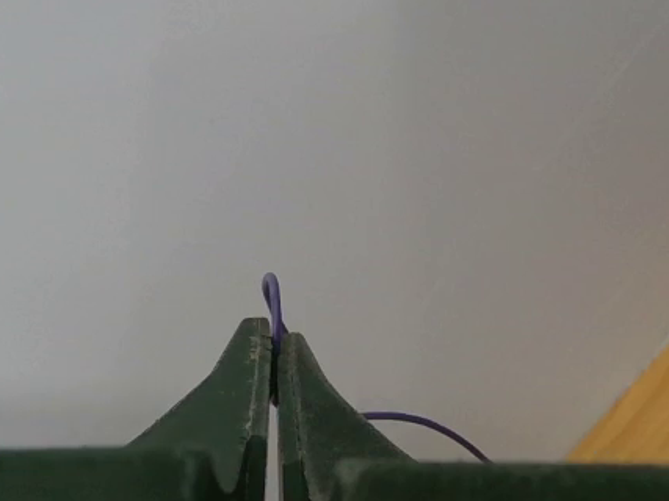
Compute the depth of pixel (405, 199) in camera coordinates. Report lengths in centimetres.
approximately 57.4 centimetres
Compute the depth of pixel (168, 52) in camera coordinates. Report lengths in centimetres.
approximately 49.5 centimetres
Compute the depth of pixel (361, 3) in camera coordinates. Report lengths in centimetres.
approximately 52.2 centimetres
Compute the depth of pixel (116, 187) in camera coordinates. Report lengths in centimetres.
approximately 51.0 centimetres
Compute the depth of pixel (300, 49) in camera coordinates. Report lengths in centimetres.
approximately 51.9 centimetres
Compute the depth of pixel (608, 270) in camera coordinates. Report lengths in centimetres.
approximately 64.2 centimetres
